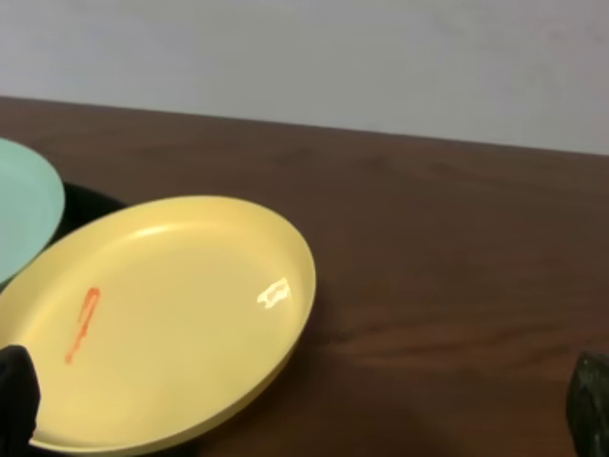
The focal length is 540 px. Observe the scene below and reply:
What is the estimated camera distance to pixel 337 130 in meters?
0.60

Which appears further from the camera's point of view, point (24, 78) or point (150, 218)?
point (24, 78)

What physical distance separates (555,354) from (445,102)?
32.0 cm

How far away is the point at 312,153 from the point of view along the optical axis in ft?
1.80

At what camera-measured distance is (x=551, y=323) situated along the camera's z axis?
0.37 m

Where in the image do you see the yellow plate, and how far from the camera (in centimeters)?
(160, 318), 32.0 centimeters

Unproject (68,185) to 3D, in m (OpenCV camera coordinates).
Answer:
(-0.190, -0.035, 0.428)

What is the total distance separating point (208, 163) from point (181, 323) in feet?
0.74

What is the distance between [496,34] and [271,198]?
293 mm

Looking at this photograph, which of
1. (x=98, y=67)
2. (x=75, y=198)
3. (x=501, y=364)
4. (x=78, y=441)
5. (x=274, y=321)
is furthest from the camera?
(x=98, y=67)

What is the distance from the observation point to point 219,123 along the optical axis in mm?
582

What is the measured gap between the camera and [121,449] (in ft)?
0.76

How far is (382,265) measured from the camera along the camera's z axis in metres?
0.41

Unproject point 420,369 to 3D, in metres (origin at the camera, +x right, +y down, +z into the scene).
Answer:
(0.069, 0.084, 0.328)

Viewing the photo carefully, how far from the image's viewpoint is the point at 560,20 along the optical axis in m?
0.53

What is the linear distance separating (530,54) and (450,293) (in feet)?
1.01

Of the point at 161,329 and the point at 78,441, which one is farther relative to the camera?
the point at 161,329

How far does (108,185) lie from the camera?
0.46 metres
